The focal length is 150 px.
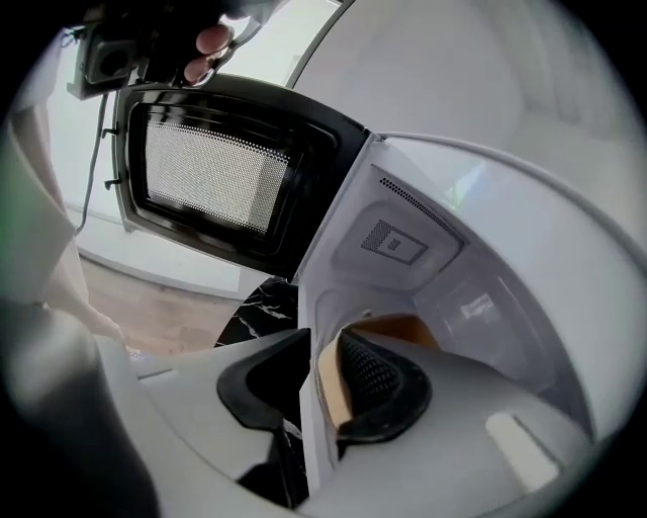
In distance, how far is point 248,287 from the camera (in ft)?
2.61

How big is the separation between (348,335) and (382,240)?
0.561 ft

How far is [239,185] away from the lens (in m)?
0.16

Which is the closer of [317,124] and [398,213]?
[317,124]

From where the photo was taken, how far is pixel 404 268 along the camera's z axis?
0.28 meters

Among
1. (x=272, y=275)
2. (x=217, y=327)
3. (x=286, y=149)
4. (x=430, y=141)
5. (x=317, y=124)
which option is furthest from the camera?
(x=217, y=327)

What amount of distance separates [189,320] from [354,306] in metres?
0.94

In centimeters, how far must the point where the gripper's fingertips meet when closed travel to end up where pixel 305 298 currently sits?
10.0

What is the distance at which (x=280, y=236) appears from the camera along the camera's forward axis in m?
0.20

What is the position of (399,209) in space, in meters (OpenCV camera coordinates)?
(0.094, -0.061, 0.178)

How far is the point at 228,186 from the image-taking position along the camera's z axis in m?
0.16

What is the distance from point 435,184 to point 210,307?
1.04 metres

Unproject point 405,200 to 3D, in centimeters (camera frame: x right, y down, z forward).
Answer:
(9.2, -6.6, 15.8)

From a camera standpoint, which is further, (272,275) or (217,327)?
(217,327)

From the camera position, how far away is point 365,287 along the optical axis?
264 mm

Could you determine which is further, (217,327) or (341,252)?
(217,327)

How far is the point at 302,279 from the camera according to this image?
0.754ft

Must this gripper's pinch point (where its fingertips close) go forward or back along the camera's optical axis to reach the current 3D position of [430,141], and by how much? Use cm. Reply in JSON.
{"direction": "back", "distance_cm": 3.9}

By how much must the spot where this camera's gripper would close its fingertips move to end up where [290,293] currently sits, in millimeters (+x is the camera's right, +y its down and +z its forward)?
(-50, 6, 136)

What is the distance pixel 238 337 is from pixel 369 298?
0.21 meters

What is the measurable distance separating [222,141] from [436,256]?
14.38 inches

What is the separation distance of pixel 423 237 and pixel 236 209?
0.942ft

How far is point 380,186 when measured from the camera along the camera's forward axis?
142 mm

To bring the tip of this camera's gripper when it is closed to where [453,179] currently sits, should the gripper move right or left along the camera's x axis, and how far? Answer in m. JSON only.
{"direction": "right", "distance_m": 0.066}

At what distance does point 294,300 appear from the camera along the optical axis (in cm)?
23.6

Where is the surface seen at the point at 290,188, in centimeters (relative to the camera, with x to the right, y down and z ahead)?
(-4.0, -7.9, 16.3)

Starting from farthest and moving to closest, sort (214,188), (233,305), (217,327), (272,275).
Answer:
1. (233,305)
2. (217,327)
3. (272,275)
4. (214,188)
